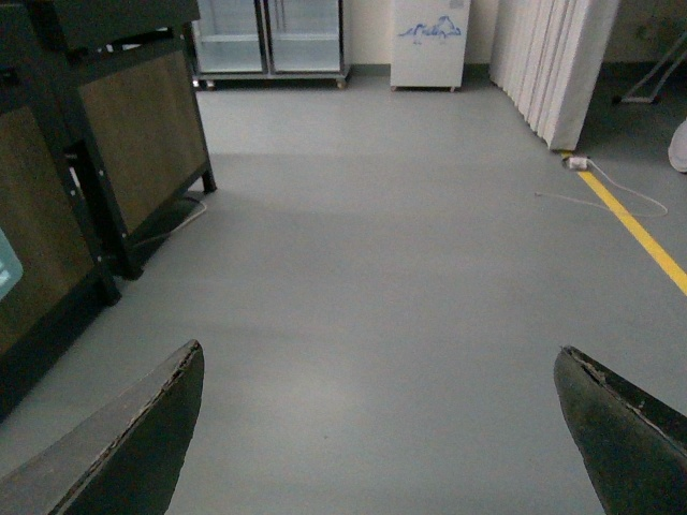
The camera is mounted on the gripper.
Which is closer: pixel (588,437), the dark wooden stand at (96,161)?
Pixel (588,437).
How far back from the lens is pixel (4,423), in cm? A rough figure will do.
83cm.
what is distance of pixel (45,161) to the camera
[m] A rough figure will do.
0.95m.
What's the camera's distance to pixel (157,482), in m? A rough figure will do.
0.08m.
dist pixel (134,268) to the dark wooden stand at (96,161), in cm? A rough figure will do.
32cm.
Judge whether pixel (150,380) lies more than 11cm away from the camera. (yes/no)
No.
